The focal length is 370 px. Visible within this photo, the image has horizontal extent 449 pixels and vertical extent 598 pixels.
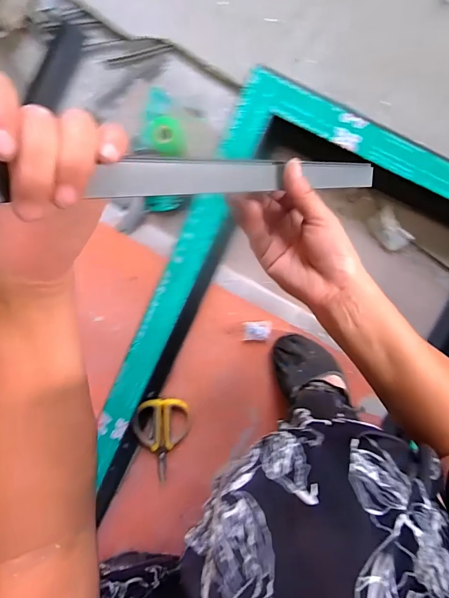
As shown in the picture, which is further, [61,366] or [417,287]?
[417,287]

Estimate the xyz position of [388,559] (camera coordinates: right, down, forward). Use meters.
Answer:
(0.075, 0.118, 0.172)

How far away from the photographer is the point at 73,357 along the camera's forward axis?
0.28 m

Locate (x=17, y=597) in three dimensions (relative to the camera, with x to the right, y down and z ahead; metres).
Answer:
(-0.129, 0.186, 0.251)

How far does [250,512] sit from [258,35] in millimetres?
583

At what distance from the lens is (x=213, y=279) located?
22.27 inches

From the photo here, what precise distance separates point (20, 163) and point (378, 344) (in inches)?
11.63

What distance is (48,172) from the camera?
0.18m

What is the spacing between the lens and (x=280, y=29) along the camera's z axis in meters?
0.50

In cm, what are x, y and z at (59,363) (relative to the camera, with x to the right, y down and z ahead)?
(-11.5, 4.4, 27.0)

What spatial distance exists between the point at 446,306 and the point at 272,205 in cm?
40.0

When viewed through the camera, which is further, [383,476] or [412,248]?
[412,248]

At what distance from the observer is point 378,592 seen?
16.2 cm

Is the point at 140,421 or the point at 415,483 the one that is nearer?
the point at 415,483

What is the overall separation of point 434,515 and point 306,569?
0.10 m

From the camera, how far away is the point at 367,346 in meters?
0.33

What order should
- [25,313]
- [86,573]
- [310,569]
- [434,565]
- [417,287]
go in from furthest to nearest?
1. [417,287]
2. [86,573]
3. [25,313]
4. [434,565]
5. [310,569]

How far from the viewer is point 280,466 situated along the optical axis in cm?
20.0

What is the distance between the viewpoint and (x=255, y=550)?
174mm

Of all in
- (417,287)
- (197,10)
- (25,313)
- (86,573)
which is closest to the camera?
(25,313)

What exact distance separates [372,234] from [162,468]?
512mm

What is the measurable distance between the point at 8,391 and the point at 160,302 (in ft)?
0.91

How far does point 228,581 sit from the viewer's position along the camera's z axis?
0.575 feet
